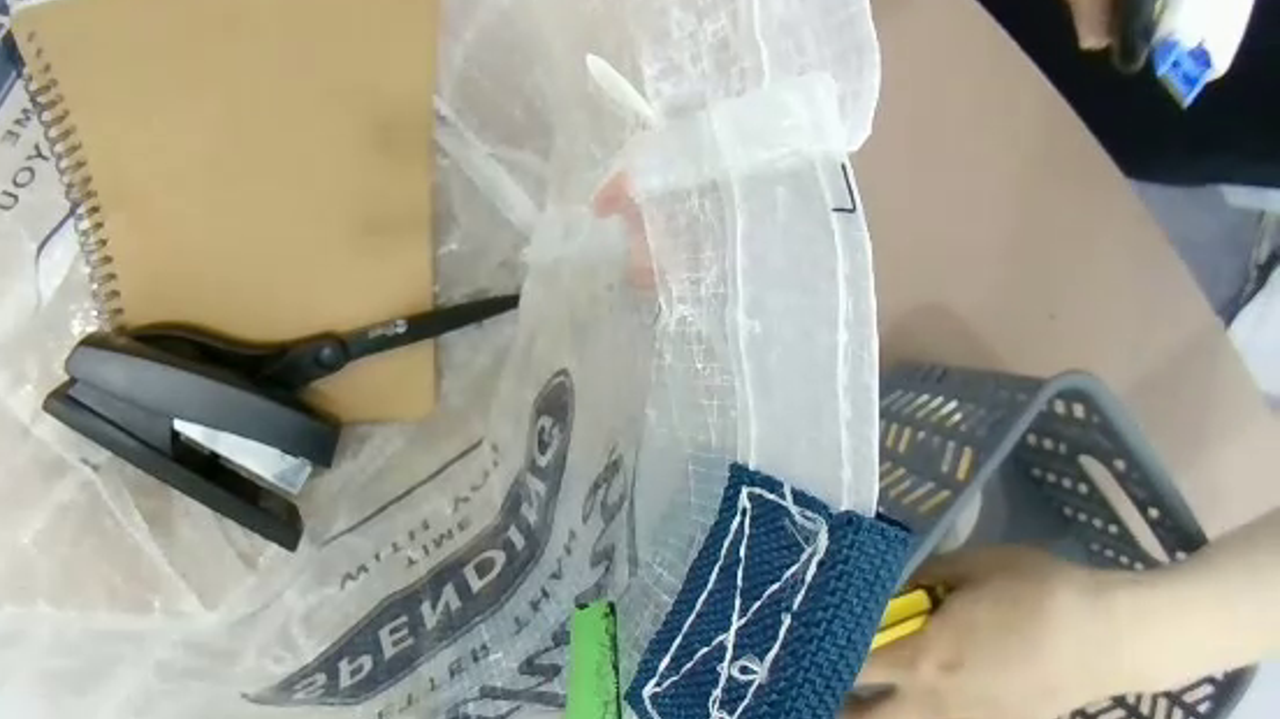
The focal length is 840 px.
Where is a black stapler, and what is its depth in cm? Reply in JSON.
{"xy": [195, 404], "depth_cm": 28.9}
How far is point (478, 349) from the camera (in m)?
0.332
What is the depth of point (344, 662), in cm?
23.2
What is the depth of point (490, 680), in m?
0.178
